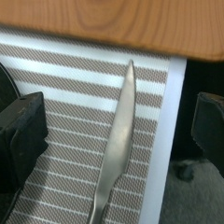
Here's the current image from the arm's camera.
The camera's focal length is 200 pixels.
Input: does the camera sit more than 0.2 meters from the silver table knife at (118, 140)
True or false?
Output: false
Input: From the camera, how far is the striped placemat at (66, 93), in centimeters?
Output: about 18.6 centimeters
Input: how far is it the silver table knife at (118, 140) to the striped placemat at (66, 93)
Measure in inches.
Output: about 2.5 inches
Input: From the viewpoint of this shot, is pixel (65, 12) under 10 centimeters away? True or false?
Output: false
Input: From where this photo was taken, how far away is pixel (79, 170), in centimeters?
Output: about 17.5 centimeters
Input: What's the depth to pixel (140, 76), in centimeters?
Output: about 18.4 centimeters
